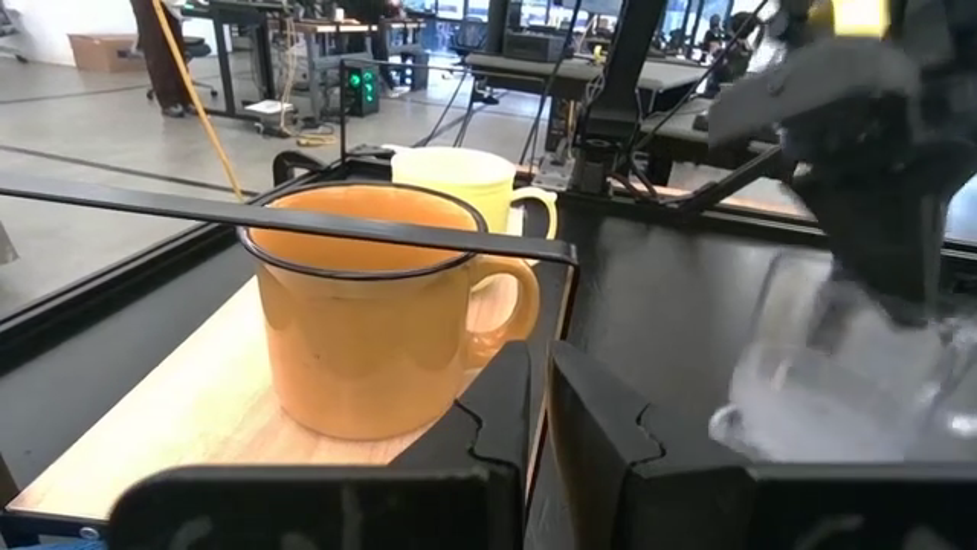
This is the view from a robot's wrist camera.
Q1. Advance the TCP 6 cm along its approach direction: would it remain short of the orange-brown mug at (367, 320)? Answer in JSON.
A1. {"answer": true}

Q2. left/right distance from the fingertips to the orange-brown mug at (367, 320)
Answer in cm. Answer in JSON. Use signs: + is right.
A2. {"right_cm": -6.2}

